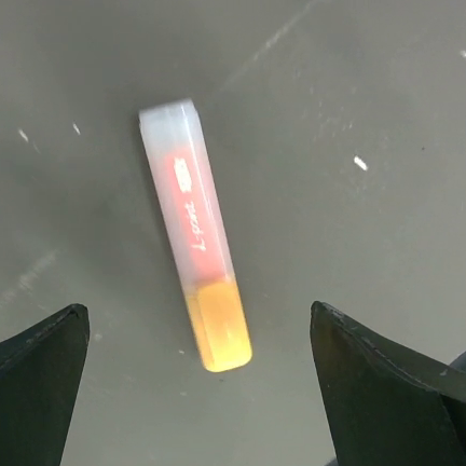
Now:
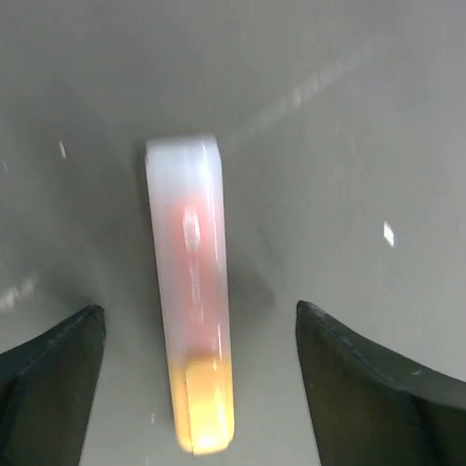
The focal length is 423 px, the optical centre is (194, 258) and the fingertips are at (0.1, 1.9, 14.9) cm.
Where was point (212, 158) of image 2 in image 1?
[191, 115]
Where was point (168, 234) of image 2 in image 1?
[165, 182]
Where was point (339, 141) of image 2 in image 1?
[298, 87]
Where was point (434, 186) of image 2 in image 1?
[393, 114]
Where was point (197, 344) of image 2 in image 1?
[203, 270]
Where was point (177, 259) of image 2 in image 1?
[175, 201]
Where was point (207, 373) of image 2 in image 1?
[216, 294]
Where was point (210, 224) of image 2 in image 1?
[198, 168]
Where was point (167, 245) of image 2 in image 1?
[166, 191]
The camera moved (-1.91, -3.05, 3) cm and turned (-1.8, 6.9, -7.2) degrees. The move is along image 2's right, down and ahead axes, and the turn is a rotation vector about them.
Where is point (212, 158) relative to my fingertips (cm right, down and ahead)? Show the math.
In image 1: (191, 115)
Lens distortion: small
With the camera's turn undone = (191, 115) rotated by (1.8, -6.9, 7.2) degrees = (159, 97)
Disparity in y = 97 - 158 = -61 px
Pixels from centre = 97 - 258 = -161 px
Depth = (focal length * move down - pixels from centre * move ahead) / disparity = (423 * (-3.05) - (-161) * 3) / (-61) = (-1290.15 - (-483)) / (-61) = -807.15 / (-61) = 13.2 cm
Right of the camera = (x - centre x) * depth / focal length = (212 - 194) * 13.2 / 423 = 0.6 cm
Down from the camera = (y - centre y) * depth / focal length = (158 - 258) * 13.2 / 423 = -3.1 cm
From the fingertips = (right, down, depth) - fingertips = (0.6, -3.1, 13.2) - (0.1, 1.9, 14.9) = (0.5, -5.0, -1.7) cm
Between the fingers? no
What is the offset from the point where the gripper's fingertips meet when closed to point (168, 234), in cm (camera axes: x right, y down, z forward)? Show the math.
In image 1: (165, 182)
Lens distortion: small
With the camera's turn undone = (165, 182) rotated by (1.8, -6.9, 7.2) degrees = (124, 161)
Disparity in y = 161 - 234 = -73 px
Pixels from centre = 161 - 258 = -97 px
Depth = (focal length * move down - pixels from centre * move ahead) / disparity = (423 * (-3.05) - (-97) * 3) / (-73) = (-1290.15 - (-291)) / (-73) = -999.15 / (-73) = 13.7 cm
Right of the camera = (x - centre x) * depth / focal length = (168 - 194) * 13.7 / 423 = -0.8 cm
Down from the camera = (y - centre y) * depth / focal length = (234 - 258) * 13.7 / 423 = -0.8 cm
From the fingertips = (right, down, depth) - fingertips = (-0.8, -0.8, 13.7) - (0.1, 1.9, 14.9) = (-0.9, -2.7, -1.2) cm
Between the fingers? no
